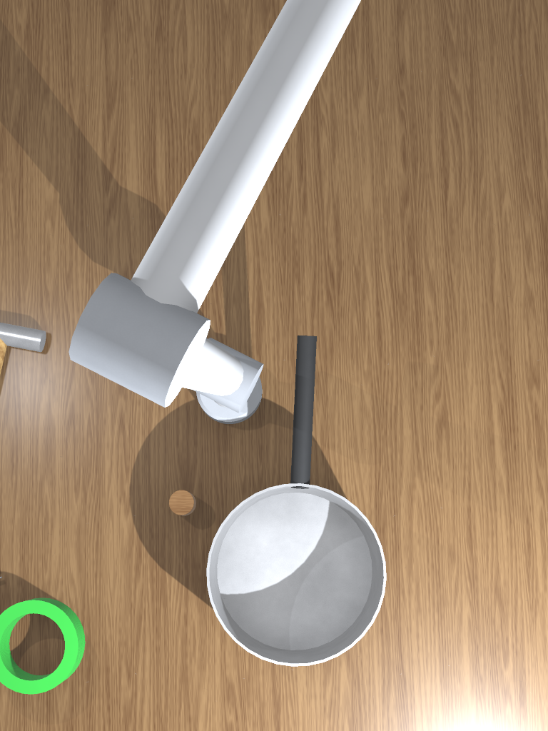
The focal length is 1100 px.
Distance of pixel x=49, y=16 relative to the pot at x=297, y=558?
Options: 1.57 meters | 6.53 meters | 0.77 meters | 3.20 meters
0.77 meters
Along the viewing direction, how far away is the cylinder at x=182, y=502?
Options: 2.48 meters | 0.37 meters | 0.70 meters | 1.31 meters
1.31 meters
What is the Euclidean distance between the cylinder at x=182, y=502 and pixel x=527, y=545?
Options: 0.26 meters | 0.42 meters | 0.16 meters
0.42 meters
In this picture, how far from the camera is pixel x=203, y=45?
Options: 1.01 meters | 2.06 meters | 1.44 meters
1.44 meters
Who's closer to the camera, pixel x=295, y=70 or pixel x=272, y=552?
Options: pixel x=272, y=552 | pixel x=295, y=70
pixel x=295, y=70
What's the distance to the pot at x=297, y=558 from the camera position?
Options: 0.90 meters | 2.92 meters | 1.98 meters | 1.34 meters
1.34 meters
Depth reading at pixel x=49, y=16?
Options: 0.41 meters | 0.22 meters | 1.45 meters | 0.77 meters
1.45 meters
